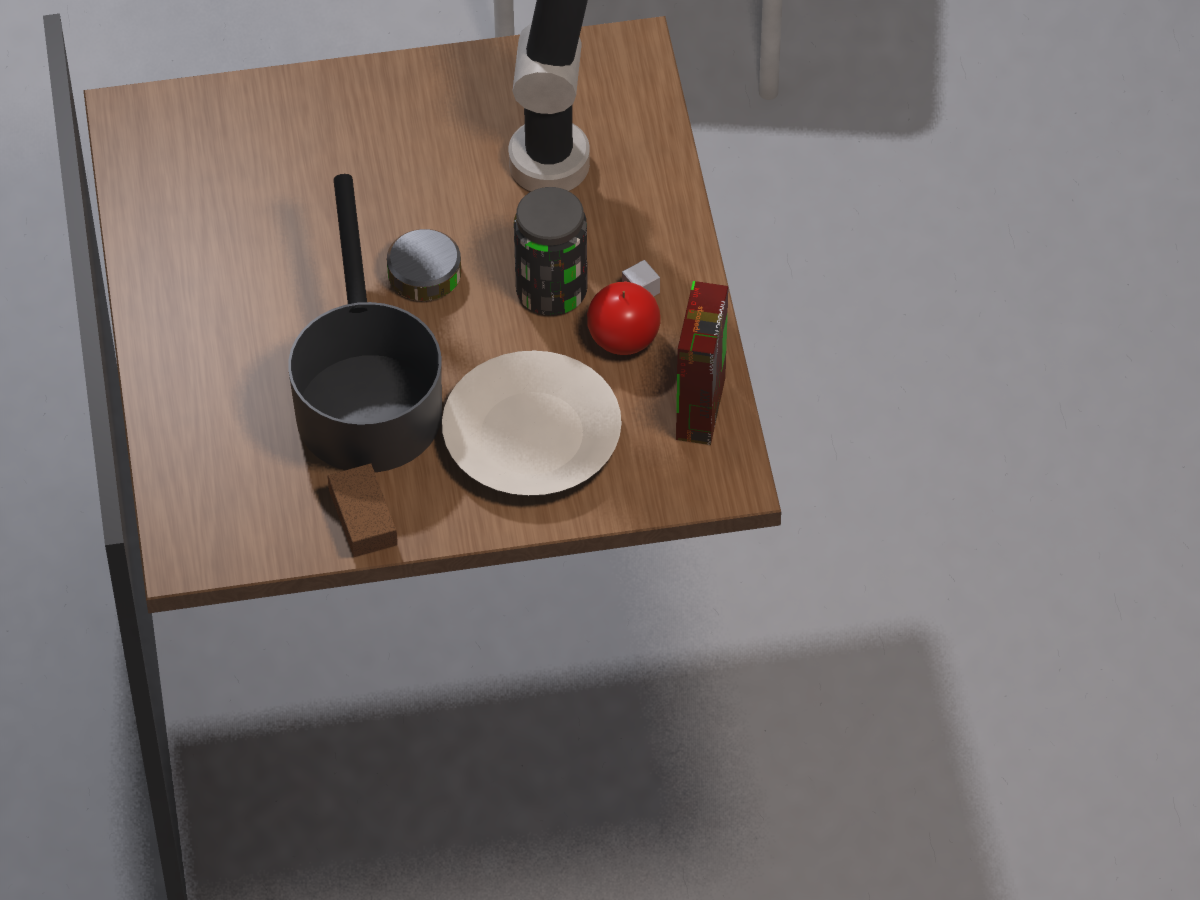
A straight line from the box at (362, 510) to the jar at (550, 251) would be thirty-seven centimetres long.
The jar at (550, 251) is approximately eight centimetres in width.
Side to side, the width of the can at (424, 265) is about eight centimetres.
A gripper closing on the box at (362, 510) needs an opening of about five centimetres.
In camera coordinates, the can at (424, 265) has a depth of four hundred seventy-nine centimetres.
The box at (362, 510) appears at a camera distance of four hundred sixty centimetres.
